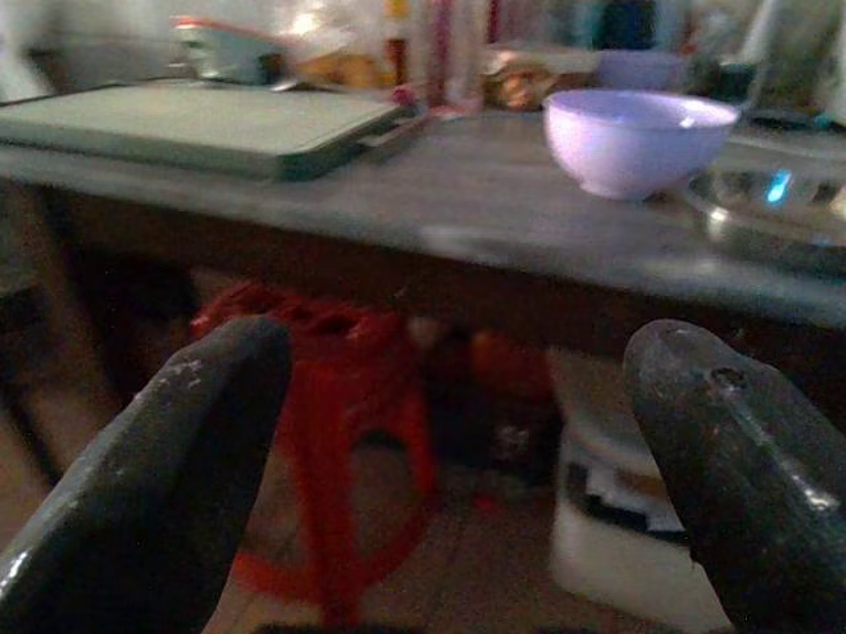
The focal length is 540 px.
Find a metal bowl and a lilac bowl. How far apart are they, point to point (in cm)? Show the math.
Metal bowl: pixel (780, 230), depth ≈ 30.4 cm
Lilac bowl: pixel (627, 144), depth ≈ 35.5 cm
Gap in the image plane ≈ 9.5 cm
Depth gap = 35.5 - 30.4 = 5.1 cm
Distance = √(gap in the image plane² + depth gap²) = √(9.5² + 5.1²) = 10.8 cm
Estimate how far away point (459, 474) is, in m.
1.041
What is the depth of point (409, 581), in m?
0.873
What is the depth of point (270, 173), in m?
0.407
